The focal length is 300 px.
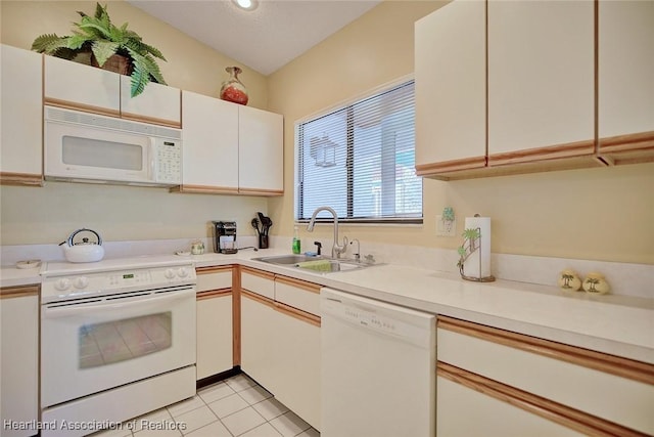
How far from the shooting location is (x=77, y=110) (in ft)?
6.10

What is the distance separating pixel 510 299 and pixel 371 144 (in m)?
1.37

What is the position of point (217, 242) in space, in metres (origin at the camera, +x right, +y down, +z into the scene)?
(-0.96, 0.21, 2.58)

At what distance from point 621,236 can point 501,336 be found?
0.71 m

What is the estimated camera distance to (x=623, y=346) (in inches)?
27.3

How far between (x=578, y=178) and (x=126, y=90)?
2633mm

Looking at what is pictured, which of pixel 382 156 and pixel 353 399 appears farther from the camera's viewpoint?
pixel 382 156

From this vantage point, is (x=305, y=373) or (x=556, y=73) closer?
(x=556, y=73)

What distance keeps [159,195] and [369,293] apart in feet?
6.69

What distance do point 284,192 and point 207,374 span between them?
5.30ft

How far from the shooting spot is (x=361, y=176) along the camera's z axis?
2.20 m

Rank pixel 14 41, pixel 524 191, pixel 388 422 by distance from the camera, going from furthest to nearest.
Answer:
pixel 14 41
pixel 524 191
pixel 388 422

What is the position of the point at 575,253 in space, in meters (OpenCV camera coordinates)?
(1.03, 0.14, 1.22)

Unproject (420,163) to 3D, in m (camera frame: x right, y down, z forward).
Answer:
(0.45, -0.27, 1.43)

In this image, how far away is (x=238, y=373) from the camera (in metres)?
2.29

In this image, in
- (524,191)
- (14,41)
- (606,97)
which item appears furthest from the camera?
(14,41)

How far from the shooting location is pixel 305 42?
8.17 ft

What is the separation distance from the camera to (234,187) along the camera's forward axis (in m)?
2.54

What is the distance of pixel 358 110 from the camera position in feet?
7.19

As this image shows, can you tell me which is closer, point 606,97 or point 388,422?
point 606,97

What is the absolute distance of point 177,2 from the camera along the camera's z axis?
89.0 inches

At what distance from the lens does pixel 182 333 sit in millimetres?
1961

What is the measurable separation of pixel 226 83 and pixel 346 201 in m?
1.51
